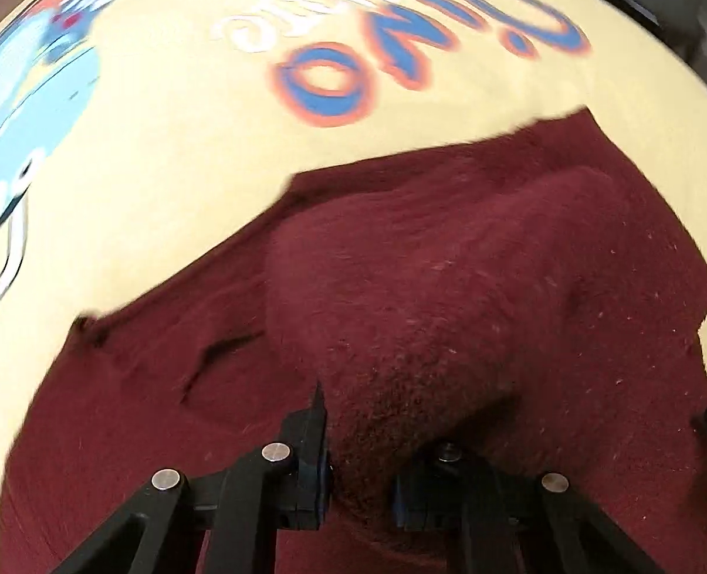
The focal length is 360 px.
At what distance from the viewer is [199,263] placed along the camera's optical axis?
0.542 feet

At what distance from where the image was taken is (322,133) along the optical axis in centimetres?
18.9

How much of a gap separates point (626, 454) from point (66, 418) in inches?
10.00

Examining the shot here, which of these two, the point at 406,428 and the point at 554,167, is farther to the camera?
the point at 554,167

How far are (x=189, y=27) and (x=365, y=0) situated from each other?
0.17 meters

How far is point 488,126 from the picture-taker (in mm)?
184

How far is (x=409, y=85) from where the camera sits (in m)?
0.20

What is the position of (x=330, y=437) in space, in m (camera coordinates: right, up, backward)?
(-0.005, -0.034, -0.077)

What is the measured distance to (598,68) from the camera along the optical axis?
0.20 metres

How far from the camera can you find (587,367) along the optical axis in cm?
12.1

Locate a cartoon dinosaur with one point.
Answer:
(3, 116)

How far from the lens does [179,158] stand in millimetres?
194

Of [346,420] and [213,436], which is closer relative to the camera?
[346,420]

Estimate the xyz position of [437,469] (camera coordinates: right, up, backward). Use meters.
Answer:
(0.018, -0.040, -0.070)

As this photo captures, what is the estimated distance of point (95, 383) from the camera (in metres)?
0.14

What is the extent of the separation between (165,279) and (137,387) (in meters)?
0.06

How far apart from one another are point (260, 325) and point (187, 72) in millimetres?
220

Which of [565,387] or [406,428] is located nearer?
[406,428]
